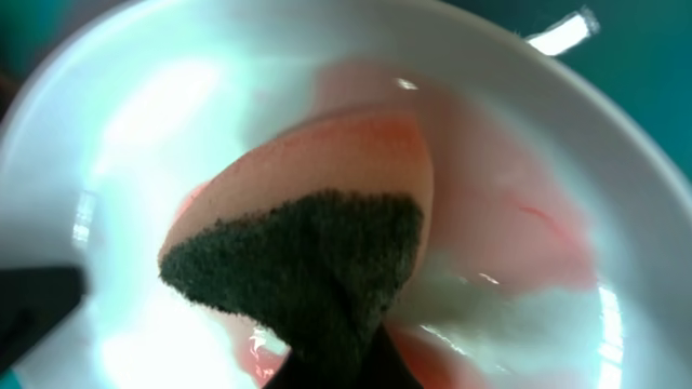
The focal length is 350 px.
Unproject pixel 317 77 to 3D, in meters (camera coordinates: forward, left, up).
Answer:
(0.084, 0.006, 0.028)

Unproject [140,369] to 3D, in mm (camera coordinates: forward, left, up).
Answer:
(115, 67, -59)

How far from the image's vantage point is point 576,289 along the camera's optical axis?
0.085m

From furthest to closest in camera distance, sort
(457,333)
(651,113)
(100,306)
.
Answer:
(100,306) → (457,333) → (651,113)

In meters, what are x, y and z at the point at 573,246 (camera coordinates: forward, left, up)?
(0.083, -0.055, -0.013)

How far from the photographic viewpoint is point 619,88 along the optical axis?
2.79 inches

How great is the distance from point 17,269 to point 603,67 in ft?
0.522

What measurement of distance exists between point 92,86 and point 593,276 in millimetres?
140

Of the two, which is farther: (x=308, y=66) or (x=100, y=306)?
(x=100, y=306)

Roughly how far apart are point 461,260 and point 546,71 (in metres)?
0.047

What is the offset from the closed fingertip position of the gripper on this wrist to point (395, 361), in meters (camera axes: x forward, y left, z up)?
(-0.032, -0.010, 0.005)

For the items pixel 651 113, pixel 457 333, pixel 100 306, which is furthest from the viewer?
pixel 100 306

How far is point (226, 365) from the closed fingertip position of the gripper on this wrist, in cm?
4.4

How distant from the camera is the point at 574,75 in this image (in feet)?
0.237

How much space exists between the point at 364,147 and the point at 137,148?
6.6 cm

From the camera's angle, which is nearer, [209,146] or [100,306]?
[209,146]

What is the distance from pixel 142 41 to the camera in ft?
0.291

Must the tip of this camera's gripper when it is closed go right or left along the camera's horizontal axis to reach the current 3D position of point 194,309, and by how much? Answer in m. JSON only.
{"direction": "left", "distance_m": 0.047}

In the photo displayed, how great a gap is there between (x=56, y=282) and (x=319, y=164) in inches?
3.68

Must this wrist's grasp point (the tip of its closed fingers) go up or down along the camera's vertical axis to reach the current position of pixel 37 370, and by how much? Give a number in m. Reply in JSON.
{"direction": "down", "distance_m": 0.023}

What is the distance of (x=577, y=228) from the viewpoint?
8.2cm

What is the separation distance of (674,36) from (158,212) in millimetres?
130

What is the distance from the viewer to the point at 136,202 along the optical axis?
0.105 m

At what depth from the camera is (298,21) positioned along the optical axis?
3.15 inches

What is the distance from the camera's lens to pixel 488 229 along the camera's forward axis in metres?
0.087

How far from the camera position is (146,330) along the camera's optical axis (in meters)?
0.114
